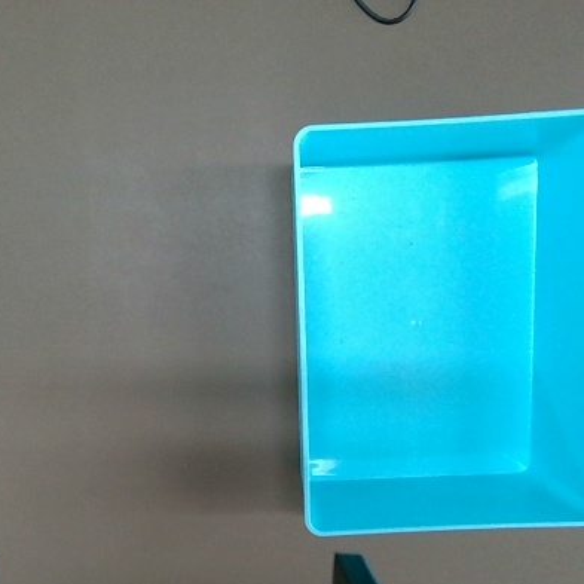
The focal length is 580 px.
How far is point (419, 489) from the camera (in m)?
0.53
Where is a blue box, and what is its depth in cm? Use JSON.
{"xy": [459, 238], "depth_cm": 52.4}
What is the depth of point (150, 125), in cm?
52.4
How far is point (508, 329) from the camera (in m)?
0.53
